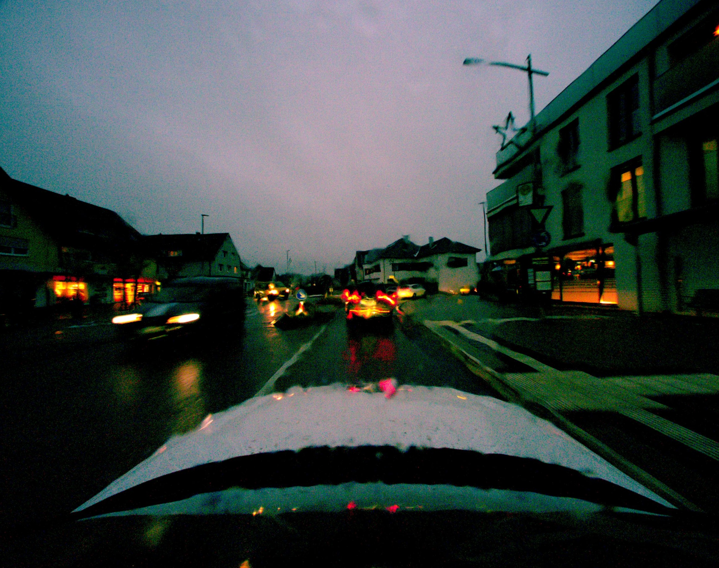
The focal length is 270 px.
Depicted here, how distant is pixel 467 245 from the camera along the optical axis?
49.9 meters

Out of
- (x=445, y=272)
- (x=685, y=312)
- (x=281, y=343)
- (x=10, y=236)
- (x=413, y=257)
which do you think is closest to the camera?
(x=281, y=343)

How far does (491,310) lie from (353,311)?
279 inches

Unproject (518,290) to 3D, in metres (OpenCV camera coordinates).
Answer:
(9.96, 0.53, 17.43)

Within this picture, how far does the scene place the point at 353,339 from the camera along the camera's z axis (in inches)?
376

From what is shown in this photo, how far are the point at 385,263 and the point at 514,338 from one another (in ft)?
160

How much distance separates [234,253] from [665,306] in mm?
60977

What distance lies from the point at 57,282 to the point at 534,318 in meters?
36.1

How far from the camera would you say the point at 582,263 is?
12769mm

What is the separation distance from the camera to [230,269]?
54.8 m

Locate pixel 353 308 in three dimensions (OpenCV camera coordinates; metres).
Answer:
(-0.40, 0.92, 9.64)

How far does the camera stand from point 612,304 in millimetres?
11300

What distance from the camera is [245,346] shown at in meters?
6.66

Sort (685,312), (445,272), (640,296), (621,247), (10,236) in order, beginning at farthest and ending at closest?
(445,272)
(10,236)
(621,247)
(640,296)
(685,312)

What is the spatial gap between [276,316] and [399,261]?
147ft

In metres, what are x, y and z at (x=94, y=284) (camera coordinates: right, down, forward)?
(-27.45, 0.27, 27.34)

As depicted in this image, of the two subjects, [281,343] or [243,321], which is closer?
[281,343]

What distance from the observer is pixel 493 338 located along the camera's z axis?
6476 mm

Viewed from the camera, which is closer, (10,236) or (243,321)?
(243,321)

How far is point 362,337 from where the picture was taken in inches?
373

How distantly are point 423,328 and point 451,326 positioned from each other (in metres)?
1.03

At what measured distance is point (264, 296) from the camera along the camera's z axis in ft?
92.1

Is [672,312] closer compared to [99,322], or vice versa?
[672,312]
